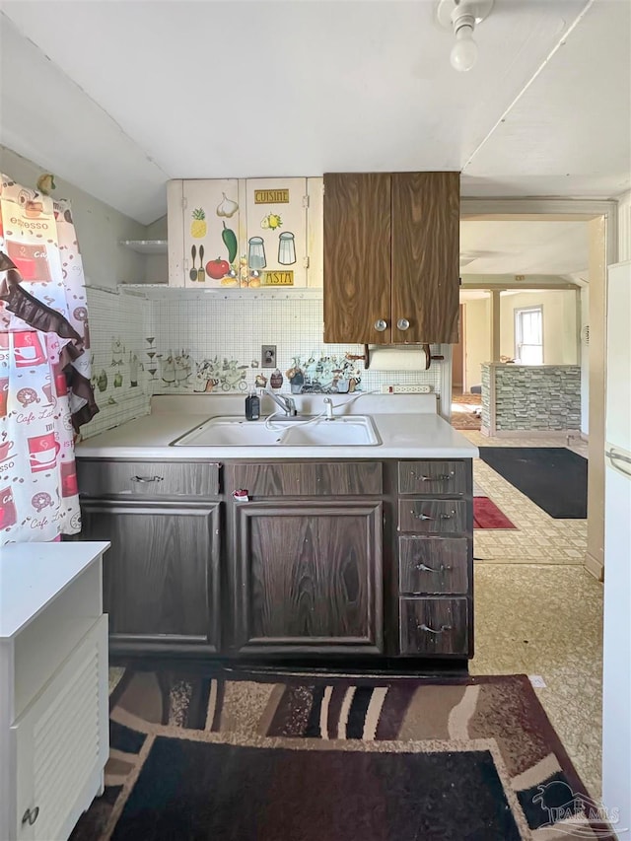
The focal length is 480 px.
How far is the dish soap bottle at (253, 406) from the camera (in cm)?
241.2
